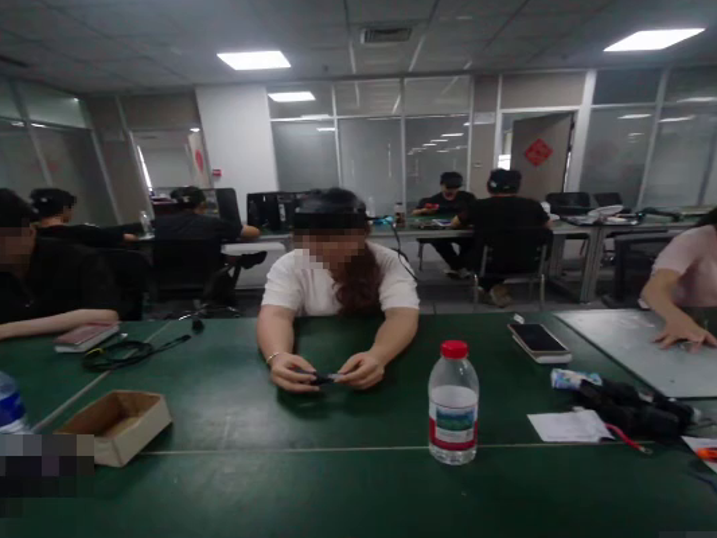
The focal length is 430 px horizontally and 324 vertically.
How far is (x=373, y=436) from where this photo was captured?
66.1cm

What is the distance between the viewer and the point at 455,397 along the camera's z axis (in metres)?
0.552

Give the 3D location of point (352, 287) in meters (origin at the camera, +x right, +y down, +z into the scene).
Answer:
(-0.017, 0.071, 1.176)

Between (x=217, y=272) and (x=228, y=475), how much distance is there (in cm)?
280.1

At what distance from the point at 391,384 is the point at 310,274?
52.0 cm

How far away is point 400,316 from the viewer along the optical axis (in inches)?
41.23

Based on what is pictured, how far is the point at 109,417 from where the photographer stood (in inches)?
27.52

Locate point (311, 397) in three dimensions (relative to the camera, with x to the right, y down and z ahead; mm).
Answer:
(-87, 318, 782)

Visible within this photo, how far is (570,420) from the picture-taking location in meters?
0.661

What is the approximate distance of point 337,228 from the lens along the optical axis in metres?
1.123

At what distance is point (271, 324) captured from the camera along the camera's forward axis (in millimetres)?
1052

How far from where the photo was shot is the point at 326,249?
1.139m

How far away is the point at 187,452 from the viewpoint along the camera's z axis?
24.78 inches

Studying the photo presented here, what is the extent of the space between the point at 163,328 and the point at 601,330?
1.139 metres

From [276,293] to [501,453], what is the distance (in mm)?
770

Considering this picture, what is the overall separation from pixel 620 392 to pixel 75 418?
0.880m

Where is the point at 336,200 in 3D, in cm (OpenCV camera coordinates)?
(-5.2, -21.2, 103.9)
